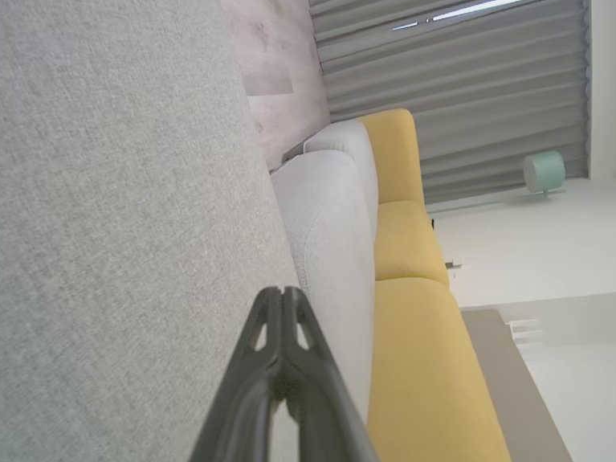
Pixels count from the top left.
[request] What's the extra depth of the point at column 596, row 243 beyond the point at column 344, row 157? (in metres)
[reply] About 0.806 m
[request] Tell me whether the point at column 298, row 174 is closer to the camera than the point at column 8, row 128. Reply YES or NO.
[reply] NO
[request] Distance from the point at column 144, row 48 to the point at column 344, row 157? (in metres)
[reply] About 1.283 m
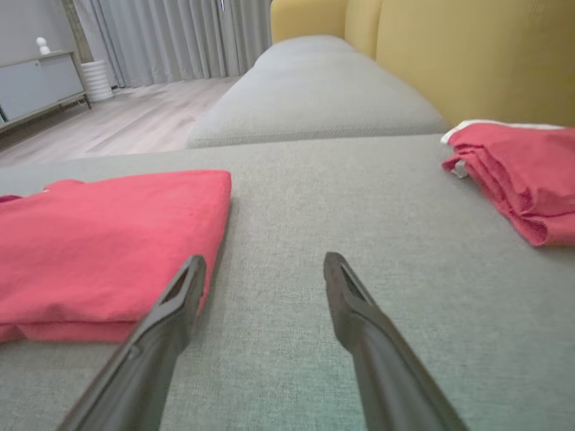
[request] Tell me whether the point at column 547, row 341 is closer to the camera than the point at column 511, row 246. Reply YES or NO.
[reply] YES
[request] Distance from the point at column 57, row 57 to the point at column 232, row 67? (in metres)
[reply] About 1.723 m
